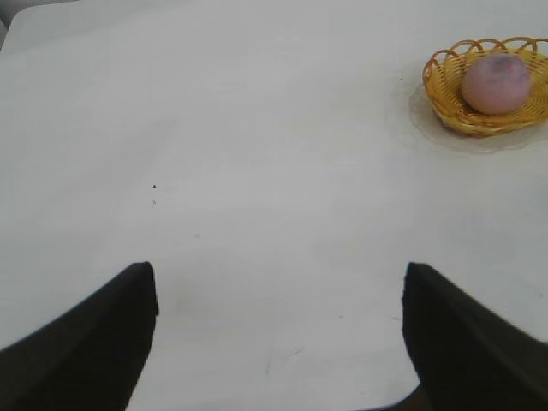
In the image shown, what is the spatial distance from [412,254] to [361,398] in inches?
4.95

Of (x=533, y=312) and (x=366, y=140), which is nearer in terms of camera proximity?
(x=533, y=312)

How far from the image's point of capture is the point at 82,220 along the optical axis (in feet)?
1.330

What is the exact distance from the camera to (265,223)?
40.0cm

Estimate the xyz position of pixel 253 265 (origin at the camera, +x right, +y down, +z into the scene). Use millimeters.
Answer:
(-22, 60, 377)

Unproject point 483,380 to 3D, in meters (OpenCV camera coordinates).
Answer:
(0.037, 0.034, 0.080)

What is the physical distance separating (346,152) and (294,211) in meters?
0.089

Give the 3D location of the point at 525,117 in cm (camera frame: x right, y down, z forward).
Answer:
(24.4, -7.6, 44.4)

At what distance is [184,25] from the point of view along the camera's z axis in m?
0.577

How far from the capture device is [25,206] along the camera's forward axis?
0.416 metres

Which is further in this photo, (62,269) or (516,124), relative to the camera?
(516,124)

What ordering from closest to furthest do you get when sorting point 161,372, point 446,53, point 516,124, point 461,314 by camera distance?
point 461,314 → point 161,372 → point 516,124 → point 446,53

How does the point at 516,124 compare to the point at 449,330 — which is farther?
the point at 516,124

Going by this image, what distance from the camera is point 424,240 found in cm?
38.7

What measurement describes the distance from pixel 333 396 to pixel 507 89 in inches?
12.80

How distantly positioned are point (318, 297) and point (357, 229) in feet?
0.241

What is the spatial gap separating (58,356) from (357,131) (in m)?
0.417

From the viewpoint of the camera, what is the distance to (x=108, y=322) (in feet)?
0.305

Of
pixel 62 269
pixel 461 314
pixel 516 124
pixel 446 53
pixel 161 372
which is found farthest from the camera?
pixel 446 53

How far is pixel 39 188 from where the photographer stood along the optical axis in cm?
42.7

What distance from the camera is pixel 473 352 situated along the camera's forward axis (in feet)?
0.277

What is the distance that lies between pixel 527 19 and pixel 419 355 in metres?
0.600

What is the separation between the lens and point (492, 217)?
1.310 ft
